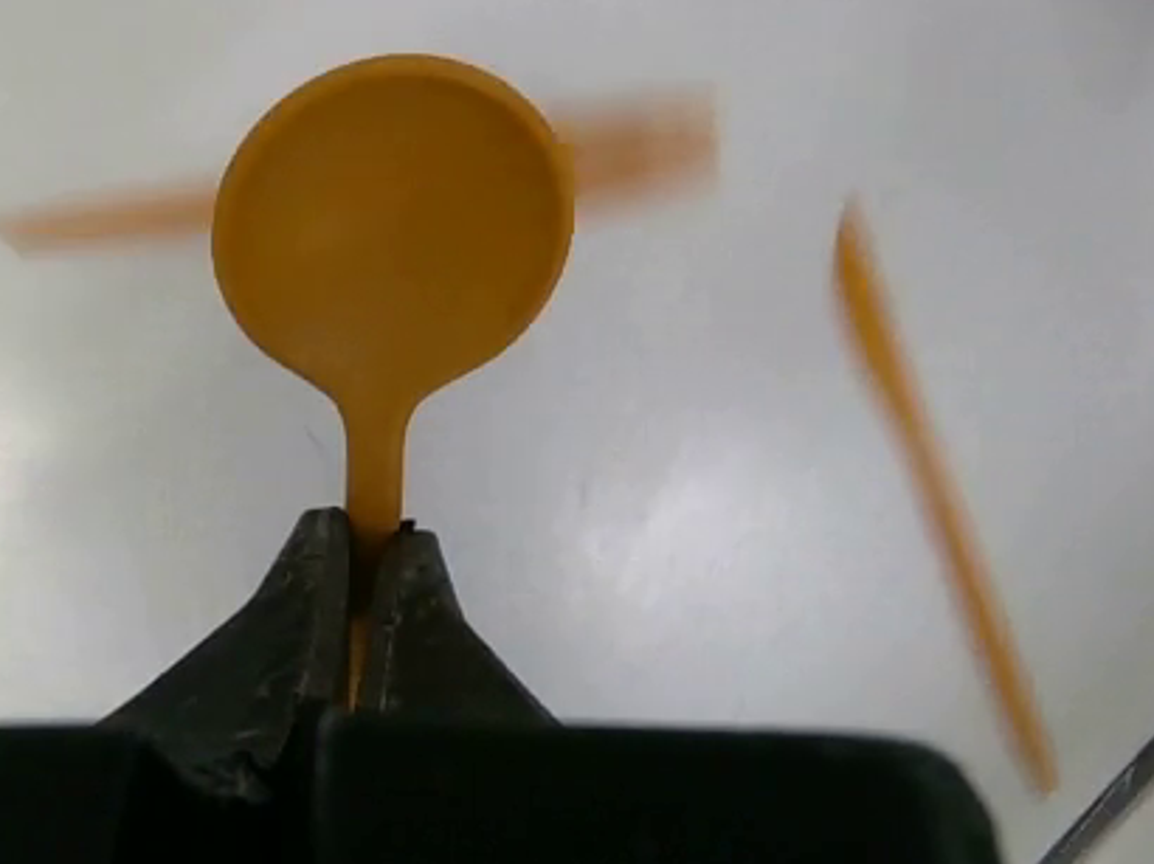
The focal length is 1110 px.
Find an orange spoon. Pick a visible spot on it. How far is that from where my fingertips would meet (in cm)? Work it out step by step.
Where the fingertips would meet: at (371, 547), depth ≈ 14.9 cm
Orange spoon: at (857, 274), depth ≈ 33.8 cm
Forward = object depth - fingertip depth = 33.8 - 14.9 = 18.9 cm
Right of the fingertips ≈ 14.1 cm
Down from the fingertips ≈ -6.2 cm
Total distance = sqrt(forward^2 + right^2 + down^2) = sqrt(18.9^2 + 14.1^2 + (-6.2)^2) = 24.4 cm
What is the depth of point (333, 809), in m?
0.037
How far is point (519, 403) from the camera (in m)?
0.304
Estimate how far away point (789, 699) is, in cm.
32.7
